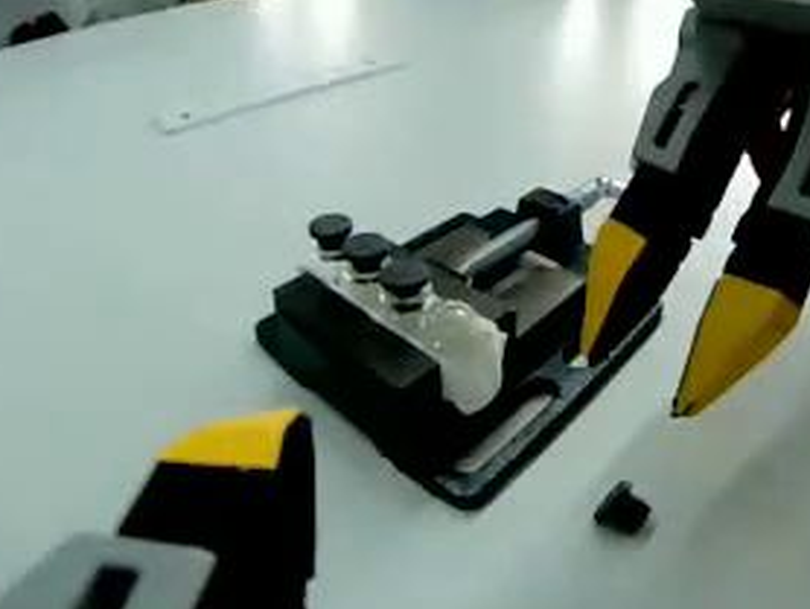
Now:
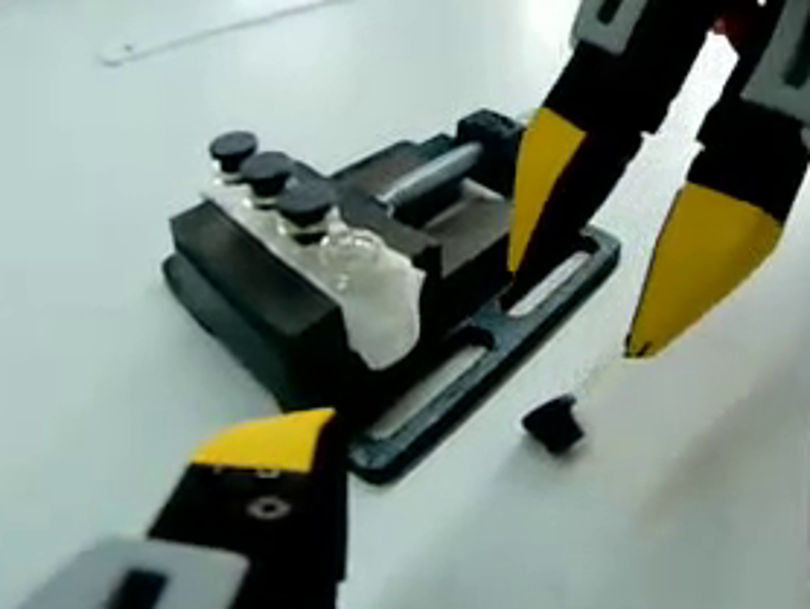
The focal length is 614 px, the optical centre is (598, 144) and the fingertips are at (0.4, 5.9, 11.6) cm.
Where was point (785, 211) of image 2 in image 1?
[803, 296]
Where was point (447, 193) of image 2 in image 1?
[510, 262]
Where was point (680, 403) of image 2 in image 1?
[719, 444]
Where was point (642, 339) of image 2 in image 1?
[686, 400]
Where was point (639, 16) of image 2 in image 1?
[688, 140]
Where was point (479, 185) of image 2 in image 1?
[539, 255]
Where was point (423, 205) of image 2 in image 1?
[492, 273]
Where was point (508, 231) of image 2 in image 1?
[574, 306]
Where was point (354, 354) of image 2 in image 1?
[448, 402]
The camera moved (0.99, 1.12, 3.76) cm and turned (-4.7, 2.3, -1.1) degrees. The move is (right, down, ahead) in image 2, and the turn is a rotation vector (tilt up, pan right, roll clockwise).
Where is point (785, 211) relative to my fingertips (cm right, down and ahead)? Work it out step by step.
Same point in image 1: (803, 296)
Lens distortion: too large to triangulate
Estimated depth: about 14.0 cm
Right of the camera: about 4.4 cm
Down from the camera: about 1.6 cm
From the fingertips = (right, down, depth) - fingertips = (4.4, 1.6, 14.0) - (0.4, 5.9, 11.6) = (4.0, -4.3, 2.4) cm
Between the fingers? no
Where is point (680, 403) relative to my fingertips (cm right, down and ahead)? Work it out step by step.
Same point in image 1: (719, 444)
Lens distortion: too large to triangulate
Estimated depth: about 19.6 cm
Right of the camera: about 2.8 cm
Down from the camera: about 8.9 cm
From the fingertips = (right, down, depth) - fingertips = (2.8, 8.9, 19.6) - (0.4, 5.9, 11.6) = (2.4, 3.0, 8.0) cm
Between the fingers? no
